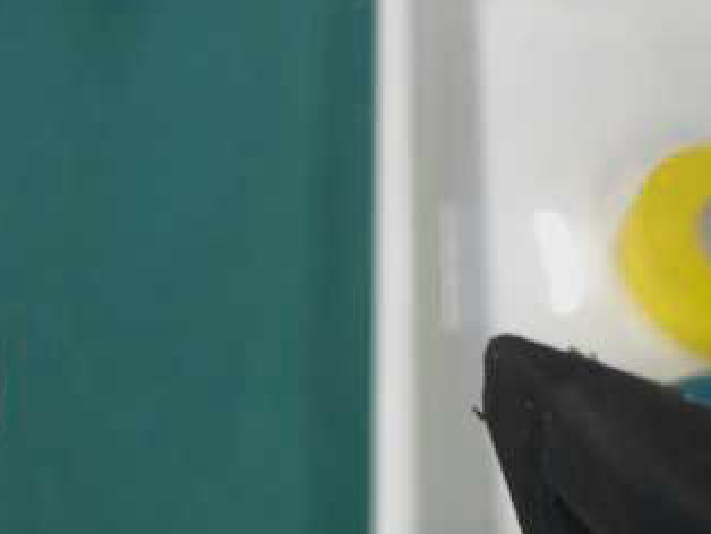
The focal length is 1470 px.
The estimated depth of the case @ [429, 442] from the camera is 385mm.
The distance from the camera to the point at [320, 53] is 486mm.
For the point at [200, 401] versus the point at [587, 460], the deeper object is the point at [200, 401].
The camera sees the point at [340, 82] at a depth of 481mm.
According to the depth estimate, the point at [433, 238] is 441mm from the camera.
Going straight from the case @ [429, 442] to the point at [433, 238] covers 78mm.
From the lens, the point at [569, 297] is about 447mm away.
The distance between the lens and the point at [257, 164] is 455mm.
